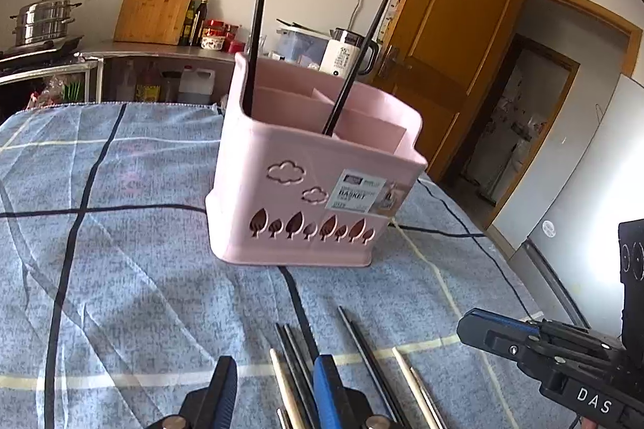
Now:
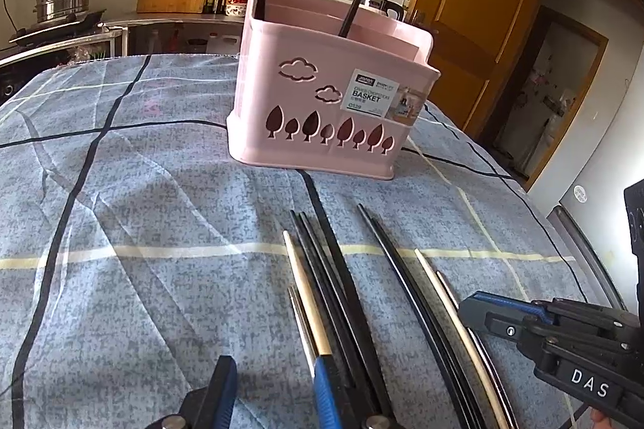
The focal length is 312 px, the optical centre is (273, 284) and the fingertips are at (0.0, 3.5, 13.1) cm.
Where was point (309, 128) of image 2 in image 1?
[293, 227]
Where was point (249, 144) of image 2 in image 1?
[232, 243]
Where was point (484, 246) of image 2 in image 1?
[456, 329]
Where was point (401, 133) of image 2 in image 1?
[382, 224]
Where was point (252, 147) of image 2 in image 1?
[235, 246]
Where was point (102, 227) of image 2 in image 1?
[95, 351]
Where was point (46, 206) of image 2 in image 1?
[32, 315]
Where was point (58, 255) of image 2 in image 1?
[56, 379]
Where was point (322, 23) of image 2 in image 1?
[311, 110]
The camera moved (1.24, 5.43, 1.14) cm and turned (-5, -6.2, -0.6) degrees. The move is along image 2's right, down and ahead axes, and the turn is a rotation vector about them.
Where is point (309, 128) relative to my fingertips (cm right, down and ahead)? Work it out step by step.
In image 1: (293, 227)
Lens distortion: too large to triangulate
Estimated depth: about 21.1 cm
Right of the camera: about 2.7 cm
Down from the camera: about -11.7 cm
Offset = (right, down, depth) - fingertips = (2.7, -11.7, 21.1) - (0.0, 3.5, 13.1) = (2.7, -15.2, 8.0) cm
If I closed now, would that point be between the fingertips? no
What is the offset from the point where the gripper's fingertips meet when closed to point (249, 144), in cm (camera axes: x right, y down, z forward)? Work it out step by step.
In image 1: (232, 243)
Lens distortion: too large to triangulate
Estimated depth: about 21.6 cm
Right of the camera: about -1.8 cm
Down from the camera: about -10.5 cm
Offset = (right, down, depth) - fingertips = (-1.8, -10.5, 21.6) - (0.0, 3.5, 13.1) = (-1.8, -14.0, 8.5) cm
If I closed now, would that point be between the fingertips? no
